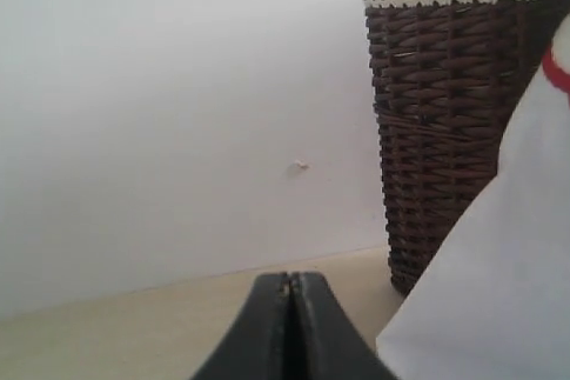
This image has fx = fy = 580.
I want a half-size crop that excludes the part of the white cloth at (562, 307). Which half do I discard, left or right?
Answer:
right
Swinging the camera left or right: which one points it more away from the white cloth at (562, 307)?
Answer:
left
